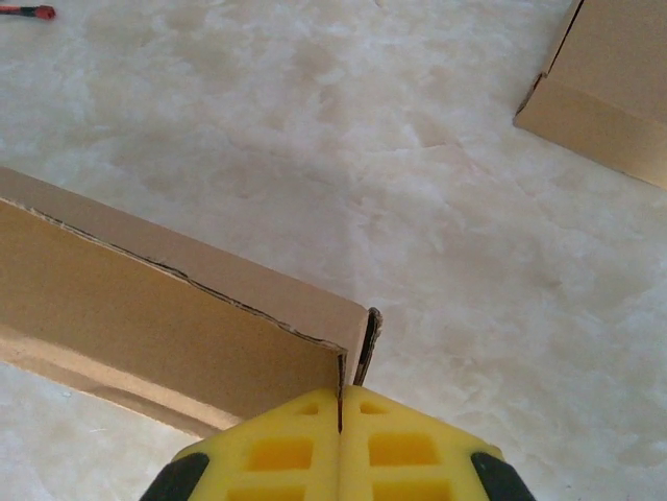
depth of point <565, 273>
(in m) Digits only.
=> 0.293
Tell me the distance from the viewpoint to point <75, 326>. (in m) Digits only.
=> 0.123
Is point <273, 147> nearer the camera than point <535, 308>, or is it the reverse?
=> point <535, 308>
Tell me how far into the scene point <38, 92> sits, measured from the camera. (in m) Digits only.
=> 0.353
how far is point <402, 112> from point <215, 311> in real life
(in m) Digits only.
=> 0.273
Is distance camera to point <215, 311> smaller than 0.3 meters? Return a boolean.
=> True
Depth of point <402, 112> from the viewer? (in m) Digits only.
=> 0.344
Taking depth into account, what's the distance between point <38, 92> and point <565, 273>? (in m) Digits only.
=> 0.455
